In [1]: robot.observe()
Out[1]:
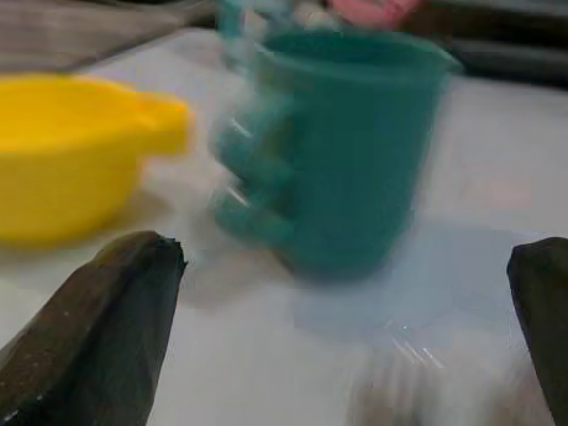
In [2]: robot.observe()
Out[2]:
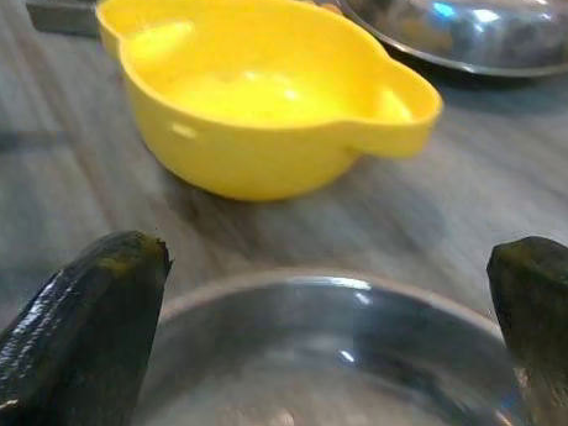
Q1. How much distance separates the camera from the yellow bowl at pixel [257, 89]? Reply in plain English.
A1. The camera is 25.2cm from the yellow bowl at pixel [257, 89].

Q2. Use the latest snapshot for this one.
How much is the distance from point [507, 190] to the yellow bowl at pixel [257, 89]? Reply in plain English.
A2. Estimated: 13.0cm.

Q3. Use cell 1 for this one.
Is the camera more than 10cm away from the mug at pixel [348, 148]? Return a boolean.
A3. true

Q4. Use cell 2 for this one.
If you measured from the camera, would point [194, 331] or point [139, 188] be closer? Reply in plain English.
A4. It's point [194, 331].

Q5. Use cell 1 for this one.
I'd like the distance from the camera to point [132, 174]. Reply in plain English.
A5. Looks like 21.9cm.

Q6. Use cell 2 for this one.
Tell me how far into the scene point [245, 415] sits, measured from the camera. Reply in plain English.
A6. 14.4cm, roughly.

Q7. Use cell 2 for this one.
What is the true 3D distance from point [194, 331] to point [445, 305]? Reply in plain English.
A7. About 7.5cm, straight-line.

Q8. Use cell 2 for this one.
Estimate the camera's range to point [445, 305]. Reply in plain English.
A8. About 14.8cm.

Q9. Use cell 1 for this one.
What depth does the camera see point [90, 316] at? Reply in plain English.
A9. Depth: 6.6cm.

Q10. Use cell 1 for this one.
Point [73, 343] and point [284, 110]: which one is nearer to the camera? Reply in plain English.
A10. Point [73, 343] is in front.

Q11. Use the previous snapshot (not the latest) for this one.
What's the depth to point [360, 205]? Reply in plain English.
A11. 18.6cm, roughly.

